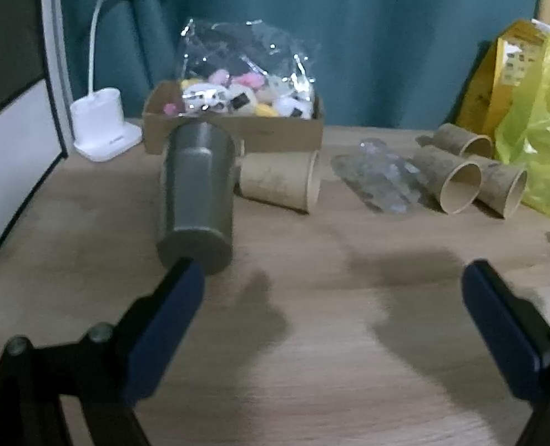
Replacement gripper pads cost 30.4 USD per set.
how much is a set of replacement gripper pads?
A set of replacement gripper pads costs 30.4 USD.
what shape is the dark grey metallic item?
a cylinder
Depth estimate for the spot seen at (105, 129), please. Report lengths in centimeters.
About 46.9 cm from the camera.
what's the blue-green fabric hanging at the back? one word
curtain
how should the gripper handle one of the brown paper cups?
Close gently with low force so the paper wall doesn't get crushed.
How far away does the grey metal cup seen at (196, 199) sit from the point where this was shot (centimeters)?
Its depth is about 29.9 cm.
